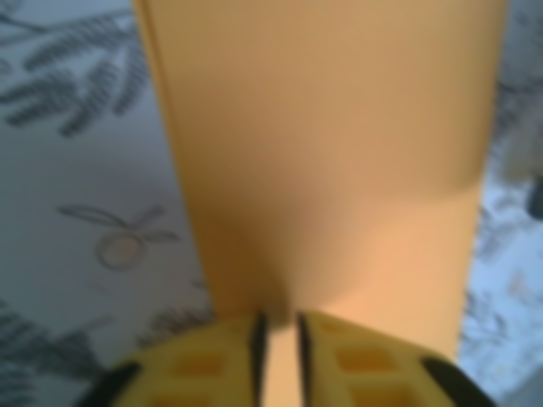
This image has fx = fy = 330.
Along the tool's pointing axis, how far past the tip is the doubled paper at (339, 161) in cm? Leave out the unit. 1.3
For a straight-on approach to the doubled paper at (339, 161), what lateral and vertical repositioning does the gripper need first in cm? 1.5 to the right, 4.4 up
